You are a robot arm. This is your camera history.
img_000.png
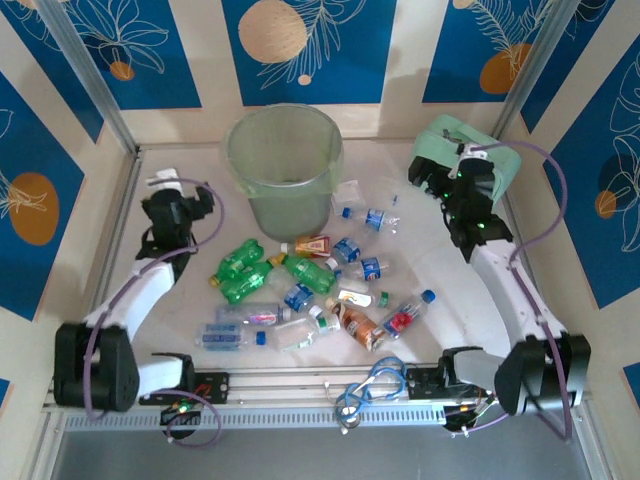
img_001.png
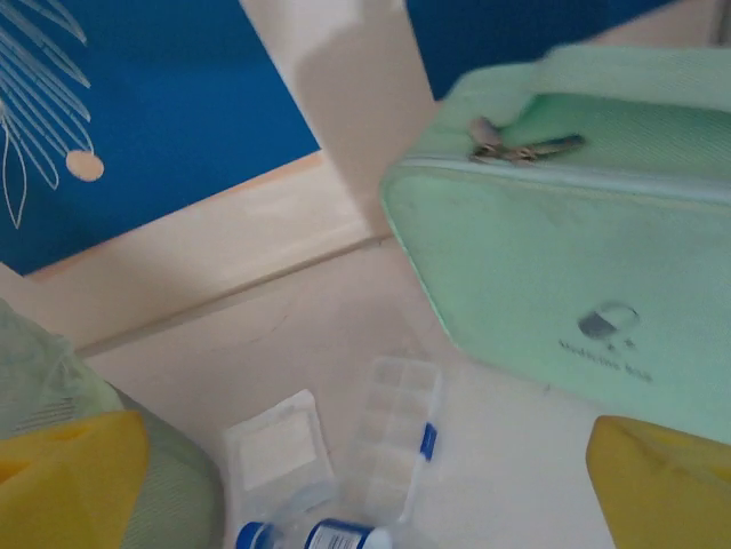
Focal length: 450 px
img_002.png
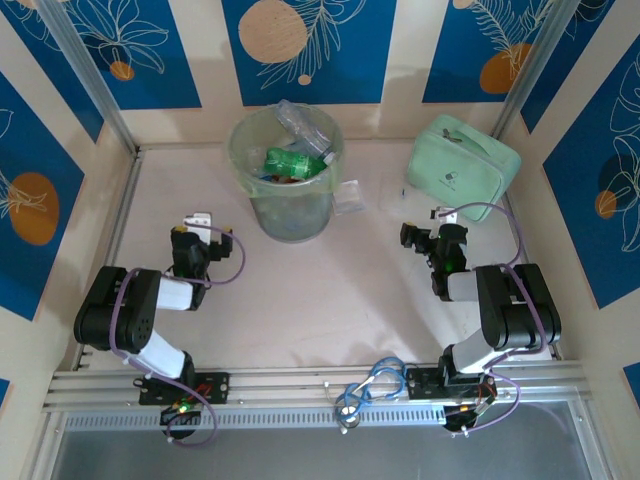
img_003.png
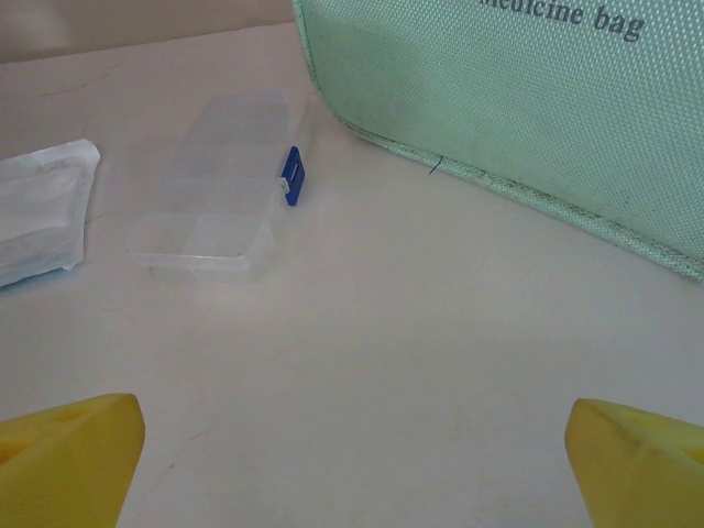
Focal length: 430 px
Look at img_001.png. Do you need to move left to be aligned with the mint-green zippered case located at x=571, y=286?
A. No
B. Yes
A
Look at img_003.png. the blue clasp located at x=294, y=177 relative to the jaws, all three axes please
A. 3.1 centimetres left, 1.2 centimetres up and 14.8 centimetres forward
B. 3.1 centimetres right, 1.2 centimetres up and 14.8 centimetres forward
A
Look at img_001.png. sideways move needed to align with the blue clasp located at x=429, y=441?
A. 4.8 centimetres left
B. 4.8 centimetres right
B
